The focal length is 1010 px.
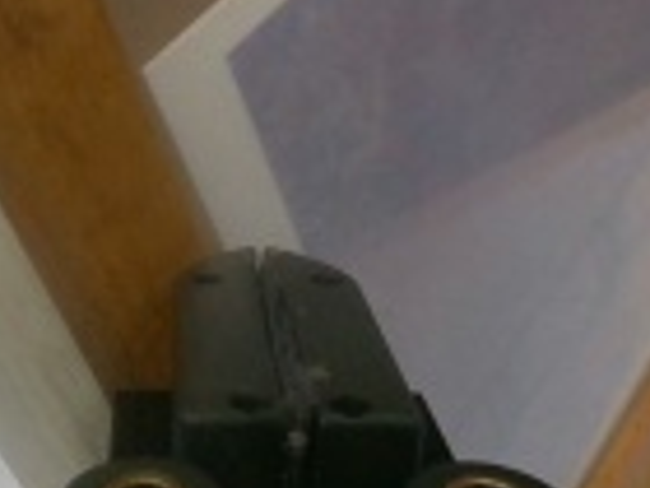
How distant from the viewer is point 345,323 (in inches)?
3.73

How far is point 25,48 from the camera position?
96 mm

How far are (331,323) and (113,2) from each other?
0.157 feet

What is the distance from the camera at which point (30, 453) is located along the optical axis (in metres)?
0.10

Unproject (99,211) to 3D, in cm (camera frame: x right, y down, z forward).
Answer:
(-2.4, -0.4, 10.6)

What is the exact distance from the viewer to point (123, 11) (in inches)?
4.55

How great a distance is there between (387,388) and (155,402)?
24 millimetres

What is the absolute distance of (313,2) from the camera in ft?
0.52

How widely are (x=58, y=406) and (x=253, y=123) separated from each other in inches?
2.45

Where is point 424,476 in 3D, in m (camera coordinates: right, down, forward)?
(0.007, 0.017, 0.076)

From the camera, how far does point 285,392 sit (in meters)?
0.08

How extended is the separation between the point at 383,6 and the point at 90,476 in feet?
0.39

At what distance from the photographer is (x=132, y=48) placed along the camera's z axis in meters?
0.12

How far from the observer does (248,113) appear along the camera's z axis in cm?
14.2

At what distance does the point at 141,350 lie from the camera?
0.11 meters

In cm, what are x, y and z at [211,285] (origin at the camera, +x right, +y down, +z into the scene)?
(-1.2, 0.4, 10.7)
